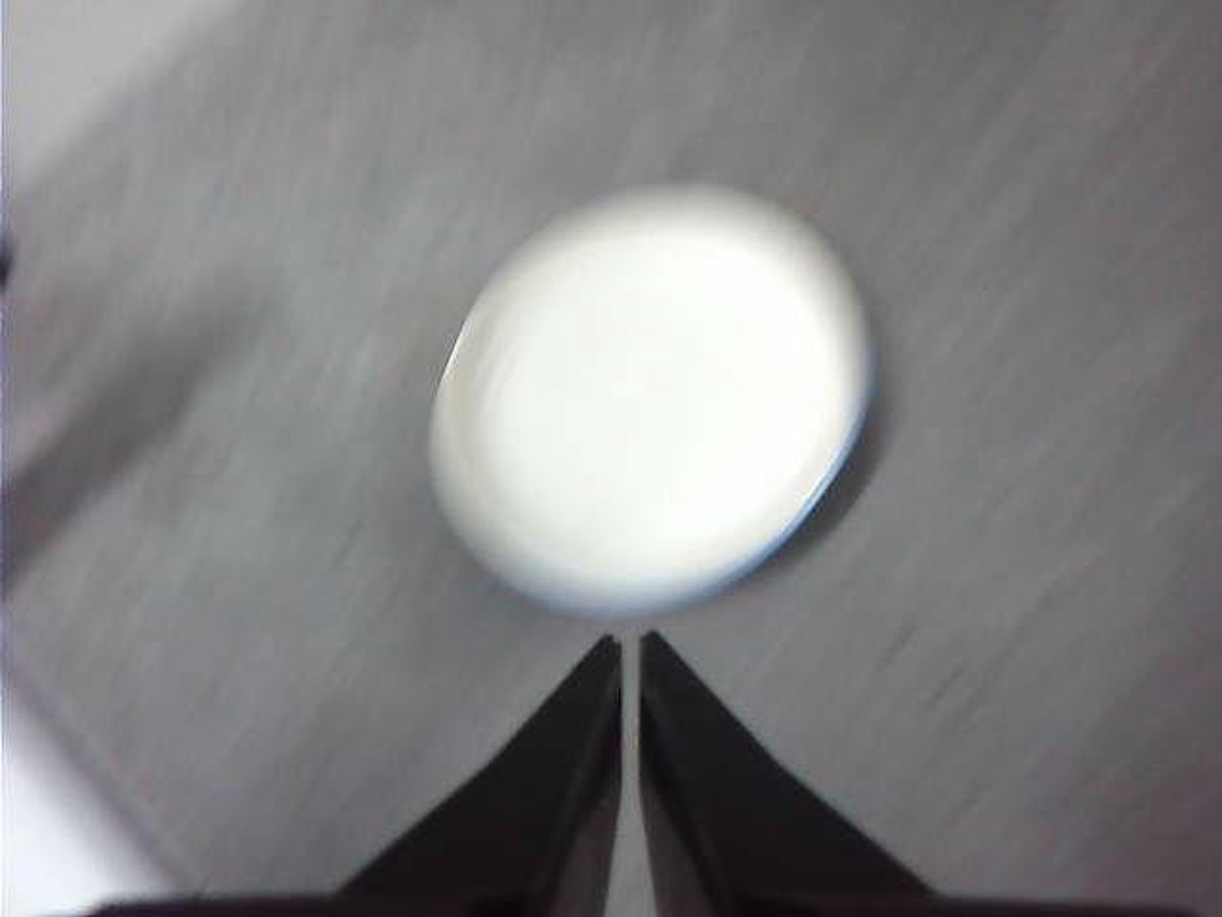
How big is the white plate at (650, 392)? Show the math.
Actual span ≈ 26.0 cm
Edges: (483, 564), (814, 233)
Span in the image = √((814 - 483)² + (564 - 233)²) = 468 px
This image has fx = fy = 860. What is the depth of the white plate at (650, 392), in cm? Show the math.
Distance = focal length × actual span / span in the image = 860 × 26.0 / 468 = 47.8 cm
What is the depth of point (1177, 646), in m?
0.34
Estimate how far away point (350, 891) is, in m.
0.07
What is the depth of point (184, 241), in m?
0.61
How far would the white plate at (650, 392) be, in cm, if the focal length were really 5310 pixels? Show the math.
Distance = focal length × actual span / span in the image = 5310 × 26.0 / 468 = 295.0 cm
